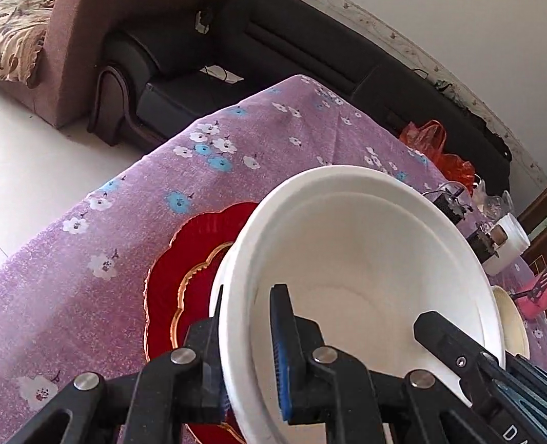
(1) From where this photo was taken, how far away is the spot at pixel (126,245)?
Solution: 21.1 cm
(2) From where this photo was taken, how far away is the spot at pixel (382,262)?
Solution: 17.5 cm
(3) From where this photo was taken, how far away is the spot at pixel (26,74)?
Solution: 92.3 cm
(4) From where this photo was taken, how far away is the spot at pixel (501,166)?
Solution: 137.1 cm
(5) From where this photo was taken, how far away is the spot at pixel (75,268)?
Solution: 18.0 cm
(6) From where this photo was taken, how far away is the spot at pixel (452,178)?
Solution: 121.8 cm
